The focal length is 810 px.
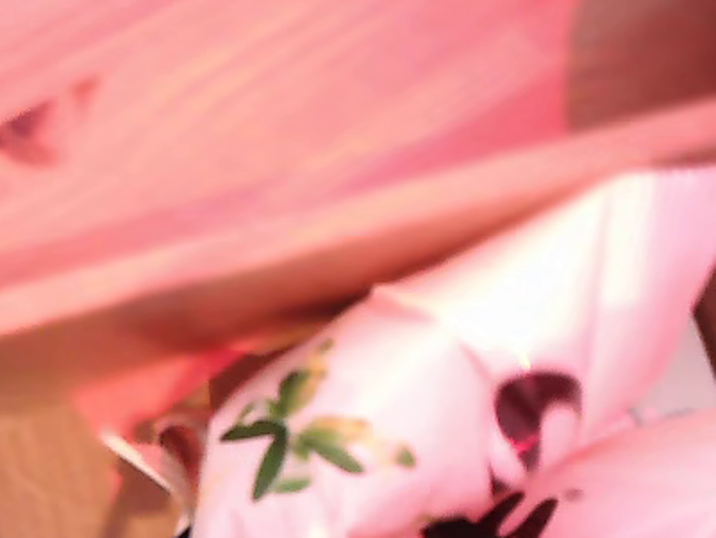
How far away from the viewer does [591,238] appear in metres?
0.104

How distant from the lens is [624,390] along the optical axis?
4.25 inches

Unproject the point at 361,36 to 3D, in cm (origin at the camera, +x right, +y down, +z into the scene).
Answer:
(0.1, -4.7, 16.8)

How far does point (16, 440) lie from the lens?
14.0 centimetres

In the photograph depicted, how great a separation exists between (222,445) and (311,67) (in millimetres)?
93

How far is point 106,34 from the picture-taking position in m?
0.160

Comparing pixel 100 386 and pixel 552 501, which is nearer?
pixel 552 501

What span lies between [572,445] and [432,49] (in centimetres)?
9.4

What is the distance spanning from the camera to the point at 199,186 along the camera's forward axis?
157 millimetres

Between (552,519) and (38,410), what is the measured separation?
0.090 metres

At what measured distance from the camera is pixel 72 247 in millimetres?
151

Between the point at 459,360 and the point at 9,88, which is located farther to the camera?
the point at 9,88

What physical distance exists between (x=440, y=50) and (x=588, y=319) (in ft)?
0.279

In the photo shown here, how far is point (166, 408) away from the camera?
144 millimetres

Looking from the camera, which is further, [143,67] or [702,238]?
[143,67]

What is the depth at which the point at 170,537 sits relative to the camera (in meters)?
0.140

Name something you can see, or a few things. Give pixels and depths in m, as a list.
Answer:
- crinkly white bag [432,429]: 0.093 m

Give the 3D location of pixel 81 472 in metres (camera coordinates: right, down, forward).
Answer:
(-0.050, 0.037, 0.140)
